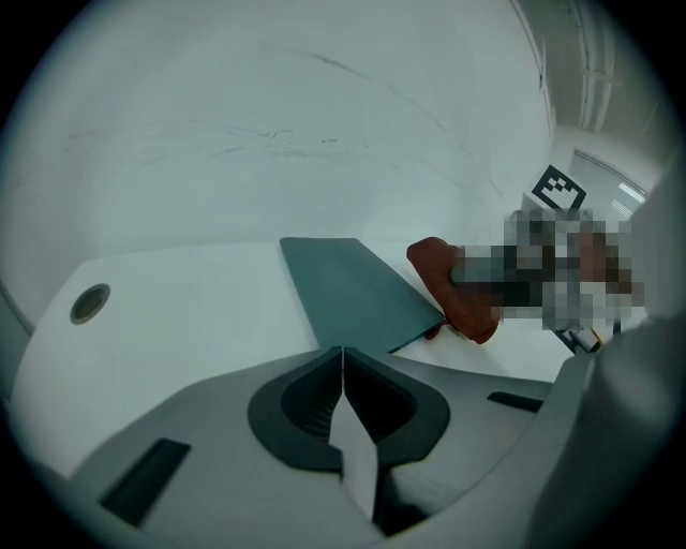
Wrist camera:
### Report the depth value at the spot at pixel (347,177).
Around 0.274 metres.

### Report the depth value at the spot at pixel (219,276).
Around 0.173 metres.

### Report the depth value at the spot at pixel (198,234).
Around 0.207 metres.

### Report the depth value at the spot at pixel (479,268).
Around 0.149 metres.

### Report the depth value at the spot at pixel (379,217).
Around 0.357 metres.

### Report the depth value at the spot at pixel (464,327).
Around 0.155 metres.

